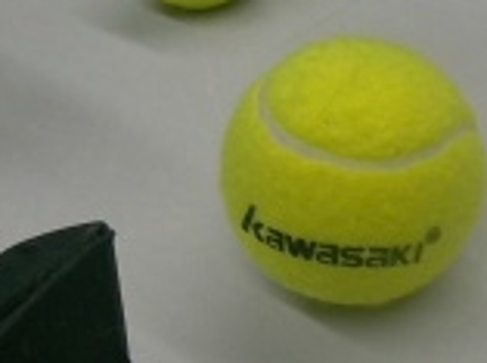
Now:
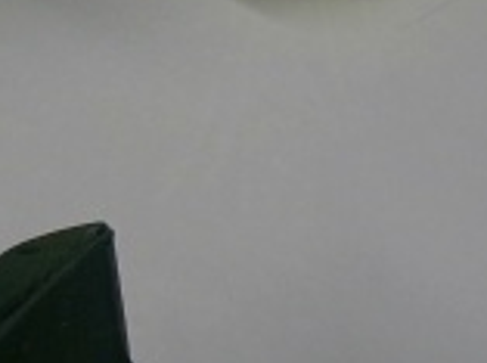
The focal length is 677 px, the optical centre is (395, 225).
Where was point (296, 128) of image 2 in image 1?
[175, 145]
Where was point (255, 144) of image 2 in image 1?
[138, 161]
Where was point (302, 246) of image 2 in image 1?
[177, 244]
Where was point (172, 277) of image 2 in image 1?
hidden
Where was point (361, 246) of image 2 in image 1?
[229, 239]
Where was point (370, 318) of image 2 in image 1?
[235, 296]
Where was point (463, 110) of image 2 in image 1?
hidden
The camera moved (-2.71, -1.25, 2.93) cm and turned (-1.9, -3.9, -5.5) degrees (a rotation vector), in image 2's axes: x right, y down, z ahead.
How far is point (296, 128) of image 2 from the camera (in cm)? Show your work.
In image 1: (175, 145)
Lens distortion: small
With the camera's turn undone = (175, 145) rotated by (1.9, 3.9, 5.5) degrees = (233, 106)
Disparity in x = 233 − 296 = -63 px
Pixels from centre = 233 − 395 = -162 px
Depth = (focal length × move right − pixels from centre × move ahead) ÷ disparity = (677 × (-2.71) − (-162) × 2.93) ÷ (-63) = (-1834.67 − (-474.66)) ÷ (-63) = -1360.01 ÷ (-63) = 21.6 cm
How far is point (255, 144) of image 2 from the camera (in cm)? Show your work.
In image 1: (138, 161)
Lens distortion: small
With the camera's turn undone = (138, 161) rotated by (1.9, 3.9, 5.5) degrees = (197, 118)
Disparity in x = 197 − 255 = -58 px
Pixels from centre = 197 − 395 = -198 px
Depth = (focal length × move right − pixels from centre × move ahead) ÷ disparity = (677 × (-2.71) − (-198) × 2.93) ÷ (-58) = (-1834.67 − (-580.14)) ÷ (-58) = -1254.53 ÷ (-58) = 21.6 cm
